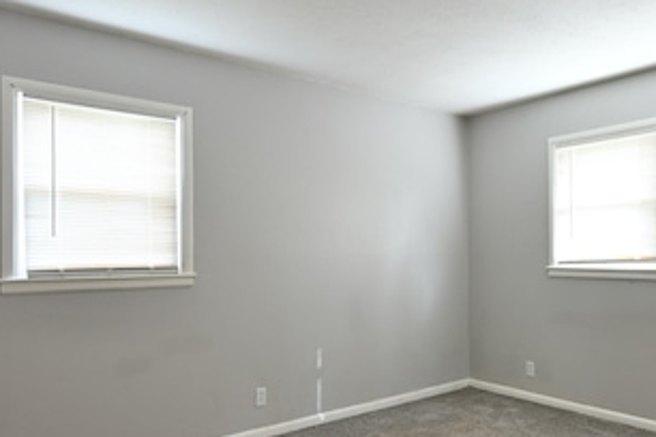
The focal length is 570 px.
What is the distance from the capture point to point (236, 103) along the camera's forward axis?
13.2ft

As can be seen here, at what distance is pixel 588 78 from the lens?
4095 mm

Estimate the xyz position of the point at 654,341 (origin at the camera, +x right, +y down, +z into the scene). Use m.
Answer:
(2.32, 0.87, 3.70)

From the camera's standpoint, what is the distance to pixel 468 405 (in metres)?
4.49

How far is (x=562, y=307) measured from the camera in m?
4.33

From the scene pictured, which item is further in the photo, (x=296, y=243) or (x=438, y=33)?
(x=296, y=243)

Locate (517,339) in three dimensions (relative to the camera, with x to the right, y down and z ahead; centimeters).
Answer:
(167, 106, 471)

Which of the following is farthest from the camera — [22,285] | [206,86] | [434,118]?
[434,118]

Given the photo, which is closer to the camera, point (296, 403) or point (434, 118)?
point (296, 403)

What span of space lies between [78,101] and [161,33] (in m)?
0.62

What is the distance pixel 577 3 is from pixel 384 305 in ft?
8.75

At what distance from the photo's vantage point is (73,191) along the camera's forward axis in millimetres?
3457

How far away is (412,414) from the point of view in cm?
432

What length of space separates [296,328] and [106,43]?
2184 mm

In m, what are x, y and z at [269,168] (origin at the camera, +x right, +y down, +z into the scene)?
(-0.38, -0.34, 4.12)

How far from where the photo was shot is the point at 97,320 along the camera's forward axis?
3410 mm

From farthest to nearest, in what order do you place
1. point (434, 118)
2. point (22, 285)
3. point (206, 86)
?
point (434, 118)
point (206, 86)
point (22, 285)

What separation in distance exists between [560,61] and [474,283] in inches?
86.6

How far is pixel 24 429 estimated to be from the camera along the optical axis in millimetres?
3158

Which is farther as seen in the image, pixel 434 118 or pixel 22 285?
pixel 434 118

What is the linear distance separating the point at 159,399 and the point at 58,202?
1.29 metres

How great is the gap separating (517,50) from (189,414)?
3.12m

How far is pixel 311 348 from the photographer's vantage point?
13.9 ft
